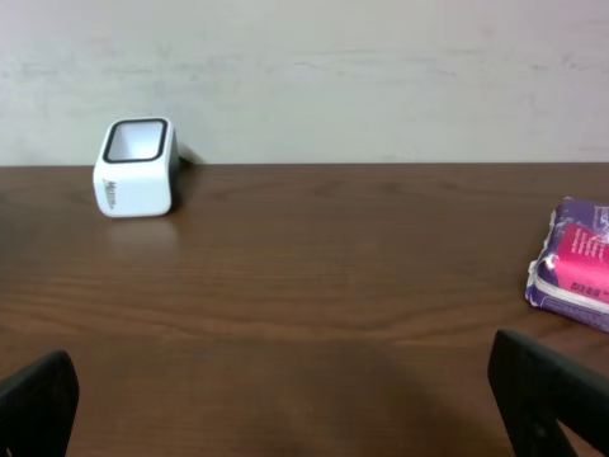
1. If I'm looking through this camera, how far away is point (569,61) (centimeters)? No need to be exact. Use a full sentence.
The z-distance from the camera to point (569,61) is 53 centimeters.
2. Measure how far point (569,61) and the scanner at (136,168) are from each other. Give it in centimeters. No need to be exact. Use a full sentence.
The segment joining point (569,61) and the scanner at (136,168) has a length of 54 centimeters.
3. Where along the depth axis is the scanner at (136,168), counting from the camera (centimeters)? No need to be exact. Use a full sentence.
The camera sees the scanner at (136,168) at a depth of 46 centimeters.
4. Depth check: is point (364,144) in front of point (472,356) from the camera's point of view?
no
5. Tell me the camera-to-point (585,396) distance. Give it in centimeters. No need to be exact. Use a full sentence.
From the lens, point (585,396) is about 7 centimeters away.
